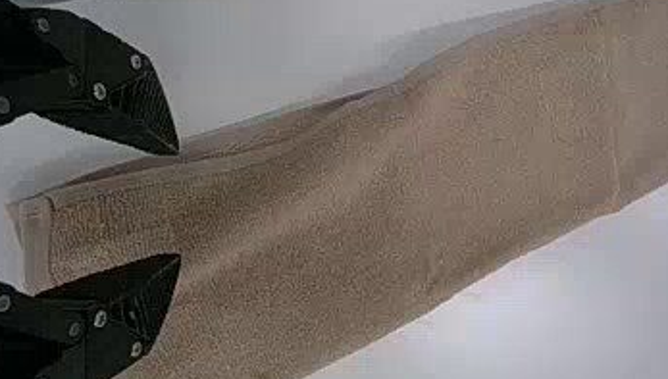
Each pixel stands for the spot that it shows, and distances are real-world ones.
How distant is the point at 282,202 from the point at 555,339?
284 mm

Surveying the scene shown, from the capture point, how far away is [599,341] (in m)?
0.390

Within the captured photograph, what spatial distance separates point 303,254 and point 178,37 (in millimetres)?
145

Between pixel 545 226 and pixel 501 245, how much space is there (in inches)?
1.78

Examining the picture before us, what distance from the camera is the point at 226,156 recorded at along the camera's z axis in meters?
0.238

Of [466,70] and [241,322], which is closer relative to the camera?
[241,322]

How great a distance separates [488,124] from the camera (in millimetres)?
303

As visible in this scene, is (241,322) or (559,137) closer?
(241,322)

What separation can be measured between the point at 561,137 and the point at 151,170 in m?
0.297

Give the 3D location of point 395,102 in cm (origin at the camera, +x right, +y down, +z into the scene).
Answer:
(3.9, -5.5, 26.9)

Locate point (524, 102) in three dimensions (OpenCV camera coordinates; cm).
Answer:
(14.1, -6.4, 31.3)

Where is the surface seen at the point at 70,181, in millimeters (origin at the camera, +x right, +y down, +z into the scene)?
(-136, -4, 211)

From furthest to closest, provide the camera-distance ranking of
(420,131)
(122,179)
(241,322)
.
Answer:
(420,131) → (241,322) → (122,179)

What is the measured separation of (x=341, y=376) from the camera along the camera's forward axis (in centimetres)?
28.8

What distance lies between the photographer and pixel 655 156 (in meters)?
0.373

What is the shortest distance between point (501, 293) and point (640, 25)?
0.247 meters

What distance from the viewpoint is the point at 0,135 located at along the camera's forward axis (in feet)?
0.661

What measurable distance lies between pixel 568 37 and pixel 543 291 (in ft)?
0.671

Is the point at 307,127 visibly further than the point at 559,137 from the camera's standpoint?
No

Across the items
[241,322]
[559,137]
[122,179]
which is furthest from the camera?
[559,137]

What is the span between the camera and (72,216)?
0.667 feet

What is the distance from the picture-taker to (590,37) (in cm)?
33.0

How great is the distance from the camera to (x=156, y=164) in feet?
0.744
